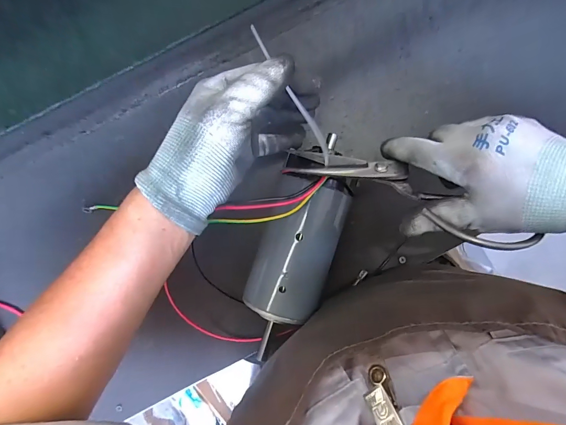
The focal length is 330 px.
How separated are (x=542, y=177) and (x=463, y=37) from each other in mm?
240

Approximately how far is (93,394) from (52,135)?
0.921ft

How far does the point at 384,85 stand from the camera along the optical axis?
1.198 feet

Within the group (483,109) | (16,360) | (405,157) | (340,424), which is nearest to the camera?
(340,424)

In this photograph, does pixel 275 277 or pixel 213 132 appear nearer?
pixel 213 132

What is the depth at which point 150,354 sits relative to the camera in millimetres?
387

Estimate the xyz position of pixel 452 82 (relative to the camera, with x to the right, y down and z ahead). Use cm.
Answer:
(19.2, -14.7, 36.5)

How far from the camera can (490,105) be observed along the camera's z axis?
0.360 m

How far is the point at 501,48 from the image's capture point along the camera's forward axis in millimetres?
366

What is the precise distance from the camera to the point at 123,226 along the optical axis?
226mm

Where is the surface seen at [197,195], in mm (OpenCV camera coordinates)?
(-61, -12, 238)

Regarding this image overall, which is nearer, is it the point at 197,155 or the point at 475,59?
the point at 197,155

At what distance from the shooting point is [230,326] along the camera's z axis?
371 mm

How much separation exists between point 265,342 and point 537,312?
234 mm

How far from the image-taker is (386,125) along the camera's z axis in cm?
36.6

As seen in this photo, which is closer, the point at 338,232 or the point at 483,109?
the point at 338,232

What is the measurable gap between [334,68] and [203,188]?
22.6cm

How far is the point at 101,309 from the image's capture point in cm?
22.5

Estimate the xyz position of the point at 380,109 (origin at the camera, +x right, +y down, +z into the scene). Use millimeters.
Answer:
(110, -115, 366)

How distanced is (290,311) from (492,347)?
0.557 ft

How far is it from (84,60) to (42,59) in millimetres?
44

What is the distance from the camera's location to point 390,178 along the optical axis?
27.0 cm

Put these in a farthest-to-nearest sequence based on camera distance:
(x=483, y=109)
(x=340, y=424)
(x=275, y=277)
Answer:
(x=483, y=109) > (x=275, y=277) > (x=340, y=424)
